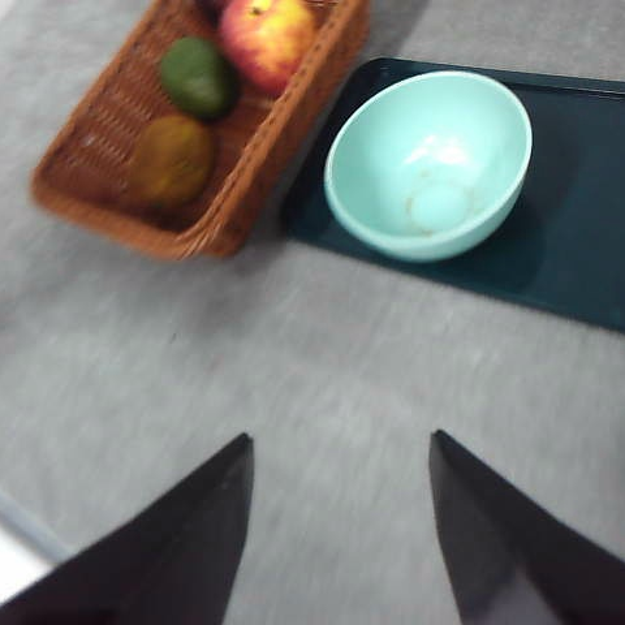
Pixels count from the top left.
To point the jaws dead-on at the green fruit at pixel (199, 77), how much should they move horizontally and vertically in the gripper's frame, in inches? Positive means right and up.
-4.2, 3.0
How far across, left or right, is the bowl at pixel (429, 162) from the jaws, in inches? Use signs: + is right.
2.4
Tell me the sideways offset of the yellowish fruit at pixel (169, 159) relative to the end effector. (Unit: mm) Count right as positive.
-127
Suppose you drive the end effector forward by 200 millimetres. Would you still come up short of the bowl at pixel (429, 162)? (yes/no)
yes
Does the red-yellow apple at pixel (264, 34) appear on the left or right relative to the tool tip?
left
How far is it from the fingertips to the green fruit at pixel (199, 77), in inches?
15.9
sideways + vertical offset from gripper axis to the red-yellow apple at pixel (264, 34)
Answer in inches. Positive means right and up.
-2.1, 4.1
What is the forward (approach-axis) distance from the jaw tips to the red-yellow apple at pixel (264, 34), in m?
0.357
